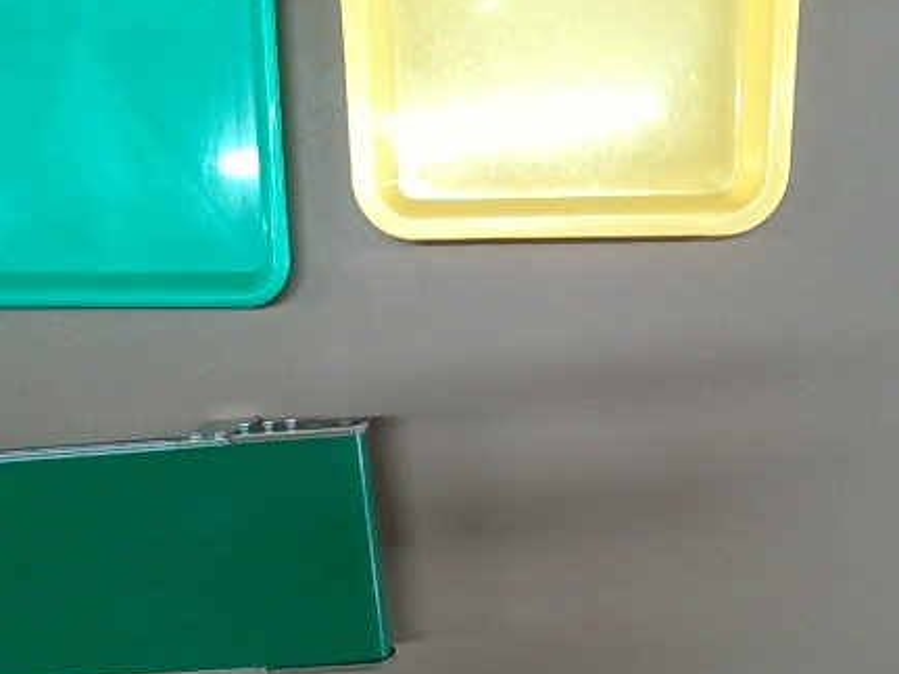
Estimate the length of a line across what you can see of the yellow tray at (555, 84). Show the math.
Real size ≈ 26.4 cm
Edge pixels: (347, 84), (791, 84)
Size in the image = 791 − 347 = 444 px
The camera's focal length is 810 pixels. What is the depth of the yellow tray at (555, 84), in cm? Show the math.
Depth = focal length × real size / size in the image = 810 × 26.4 / 444 = 48.2 cm
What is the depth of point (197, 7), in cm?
49.4
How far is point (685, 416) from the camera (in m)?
0.551
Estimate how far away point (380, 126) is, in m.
0.499
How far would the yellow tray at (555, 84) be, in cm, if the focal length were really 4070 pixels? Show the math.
Depth = focal length × real size / size in the image = 4070 × 26.4 / 444 = 242.0 cm
